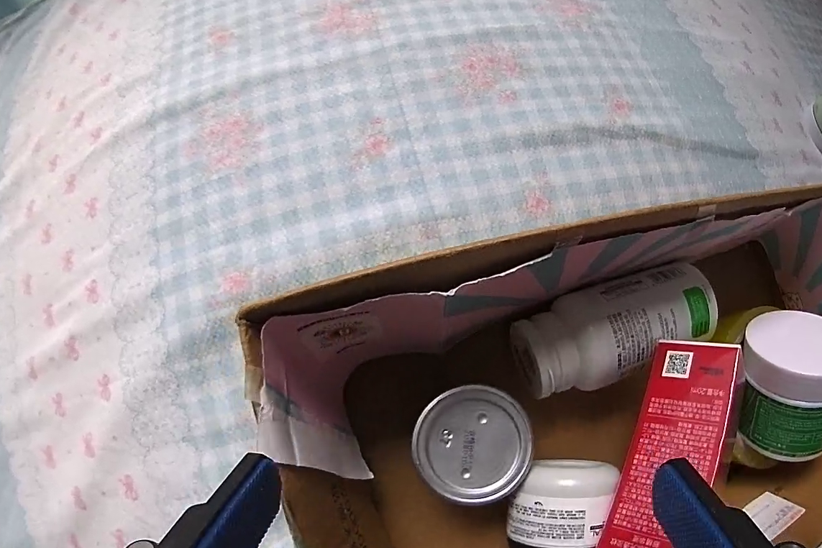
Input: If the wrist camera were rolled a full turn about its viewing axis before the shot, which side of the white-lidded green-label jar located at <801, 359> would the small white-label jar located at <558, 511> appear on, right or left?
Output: left
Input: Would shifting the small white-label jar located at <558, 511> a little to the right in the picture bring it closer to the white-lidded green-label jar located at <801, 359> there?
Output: yes
